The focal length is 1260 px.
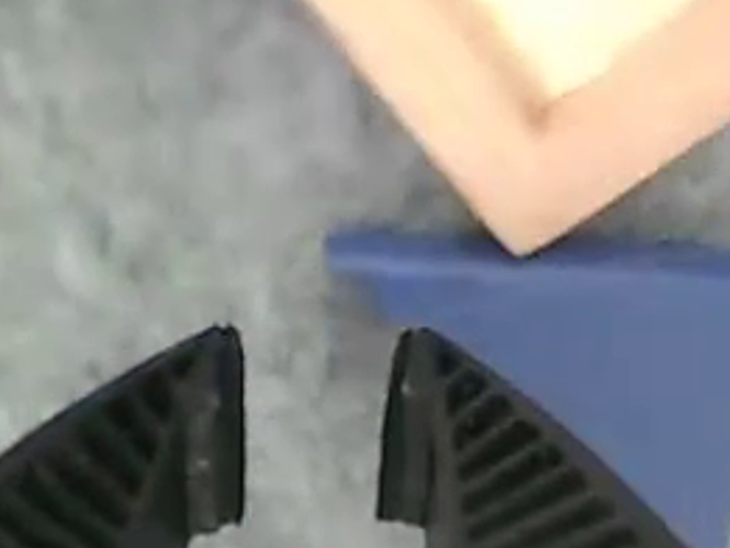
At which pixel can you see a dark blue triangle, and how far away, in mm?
[608, 353], 137 mm

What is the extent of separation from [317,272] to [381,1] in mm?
35

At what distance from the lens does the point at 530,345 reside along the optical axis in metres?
0.138

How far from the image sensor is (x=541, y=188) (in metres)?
0.128

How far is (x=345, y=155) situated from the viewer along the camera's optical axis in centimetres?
13.5

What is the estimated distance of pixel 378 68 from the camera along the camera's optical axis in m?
0.122

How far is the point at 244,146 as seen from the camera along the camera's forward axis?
5.30 inches

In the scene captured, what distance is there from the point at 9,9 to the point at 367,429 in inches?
2.51

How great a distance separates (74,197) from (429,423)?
4.8 cm

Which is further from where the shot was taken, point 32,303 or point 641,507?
point 32,303

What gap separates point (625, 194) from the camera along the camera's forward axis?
13.8 centimetres

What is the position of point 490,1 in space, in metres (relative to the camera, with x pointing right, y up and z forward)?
(0.013, 0.027, 0.125)

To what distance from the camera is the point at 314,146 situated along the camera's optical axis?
0.442 feet

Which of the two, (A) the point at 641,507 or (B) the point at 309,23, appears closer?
(A) the point at 641,507

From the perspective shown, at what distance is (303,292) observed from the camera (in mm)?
143

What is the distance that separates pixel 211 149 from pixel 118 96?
11 millimetres

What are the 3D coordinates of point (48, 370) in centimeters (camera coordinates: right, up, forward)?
(-3.7, -1.1, 14.7)
